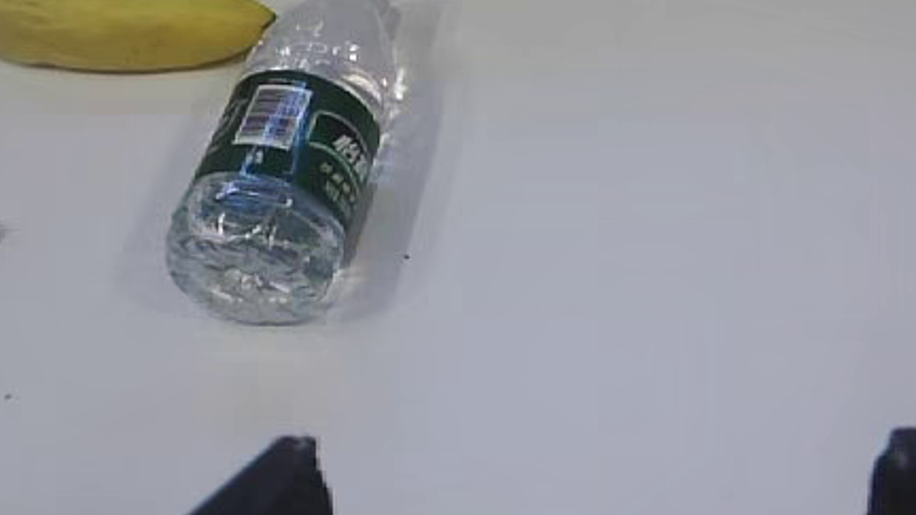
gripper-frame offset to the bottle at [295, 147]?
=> left by 0.104 meters, then down by 0.053 meters, then forward by 0.267 meters
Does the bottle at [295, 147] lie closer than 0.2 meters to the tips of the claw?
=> no
